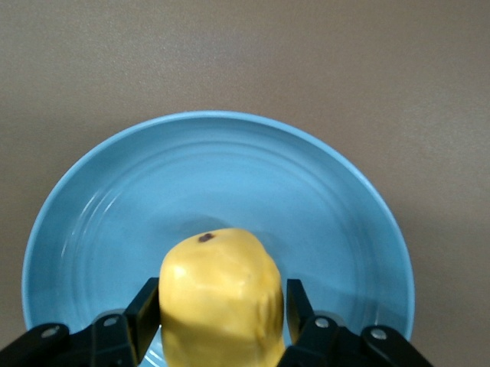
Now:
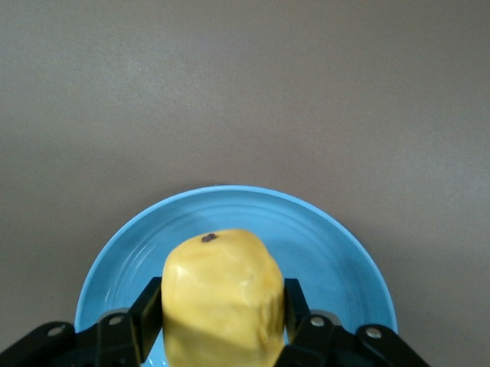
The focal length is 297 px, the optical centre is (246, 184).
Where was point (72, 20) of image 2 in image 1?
out of view
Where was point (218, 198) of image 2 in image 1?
[197, 133]
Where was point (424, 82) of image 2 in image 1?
out of view
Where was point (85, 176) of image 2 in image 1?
[32, 109]
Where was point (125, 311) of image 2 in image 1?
on the gripper
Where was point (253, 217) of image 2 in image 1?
[242, 160]
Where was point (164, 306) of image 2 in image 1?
moved
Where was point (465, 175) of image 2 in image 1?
out of view
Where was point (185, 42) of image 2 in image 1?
out of view
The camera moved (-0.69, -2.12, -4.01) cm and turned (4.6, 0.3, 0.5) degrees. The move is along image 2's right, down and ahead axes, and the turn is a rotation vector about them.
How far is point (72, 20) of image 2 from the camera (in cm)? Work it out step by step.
In image 1: out of view, so can't triangulate
Depth by eye ~ 19.8 cm
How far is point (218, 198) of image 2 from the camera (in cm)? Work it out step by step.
In image 1: (197, 133)
Lens distortion: small
Corrected for the turn = (197, 133) rotated by (-4.6, -0.3, -0.5) degrees = (196, 158)
Shift in y = 158 - 198 = -40 px
Pixels from centre = 158 - 184 = -26 px
Depth = (focal length * move down - pixels from centre * move ahead) / shift = (297 * (-2.12) - (-26) * (-4.01)) / (-40) = (-629.64 - 104.26) / (-40) = -733.9 / (-40) = 18.3 cm
